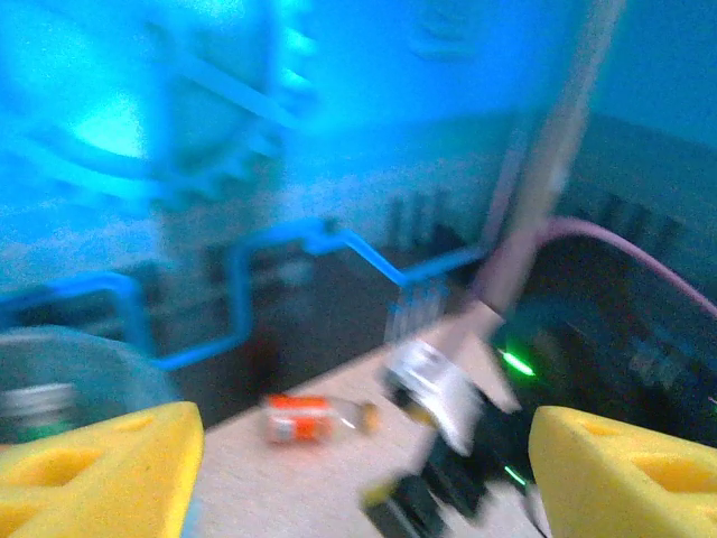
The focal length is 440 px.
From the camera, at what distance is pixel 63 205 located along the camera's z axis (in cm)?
36.1

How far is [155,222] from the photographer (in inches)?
16.36

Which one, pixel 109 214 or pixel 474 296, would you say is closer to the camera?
pixel 109 214

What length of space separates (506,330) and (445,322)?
57.4 centimetres

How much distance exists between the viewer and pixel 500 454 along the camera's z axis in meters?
0.30

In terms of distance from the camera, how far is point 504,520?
545 mm

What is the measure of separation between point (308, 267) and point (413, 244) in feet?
0.61

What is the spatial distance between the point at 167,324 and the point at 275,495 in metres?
0.25

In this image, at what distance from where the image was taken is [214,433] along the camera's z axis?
1.982 feet

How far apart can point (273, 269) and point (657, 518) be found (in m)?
0.50

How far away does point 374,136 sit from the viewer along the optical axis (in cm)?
51.8

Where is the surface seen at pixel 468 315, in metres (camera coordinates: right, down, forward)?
(0.221, 0.094, 0.872)

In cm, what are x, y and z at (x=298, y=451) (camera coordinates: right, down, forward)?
(-8.2, 25.1, 59.6)

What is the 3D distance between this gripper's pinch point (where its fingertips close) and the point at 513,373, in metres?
0.20

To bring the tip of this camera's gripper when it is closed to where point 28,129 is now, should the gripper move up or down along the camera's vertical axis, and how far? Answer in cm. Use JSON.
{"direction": "up", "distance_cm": 13.8}

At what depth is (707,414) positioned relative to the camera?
230mm

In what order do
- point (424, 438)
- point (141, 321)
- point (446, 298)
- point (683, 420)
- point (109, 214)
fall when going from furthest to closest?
point (446, 298)
point (424, 438)
point (141, 321)
point (109, 214)
point (683, 420)

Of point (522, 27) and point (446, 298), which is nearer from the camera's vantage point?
point (522, 27)

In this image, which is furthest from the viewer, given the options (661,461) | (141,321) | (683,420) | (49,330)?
(141,321)

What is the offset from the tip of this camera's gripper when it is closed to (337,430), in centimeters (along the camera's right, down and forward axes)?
(-3.1, 19.7, 52.7)

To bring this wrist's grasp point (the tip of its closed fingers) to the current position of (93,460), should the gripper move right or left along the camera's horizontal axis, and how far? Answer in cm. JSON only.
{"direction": "left", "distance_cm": 4.4}

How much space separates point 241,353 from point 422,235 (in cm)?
31.6

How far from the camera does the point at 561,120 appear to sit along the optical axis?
2.266 feet

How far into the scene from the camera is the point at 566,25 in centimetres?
61.3

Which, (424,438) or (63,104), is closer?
(63,104)

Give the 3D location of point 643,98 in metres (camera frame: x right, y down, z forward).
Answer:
(0.403, -0.241, 0.610)

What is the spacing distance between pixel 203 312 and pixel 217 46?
0.28 m
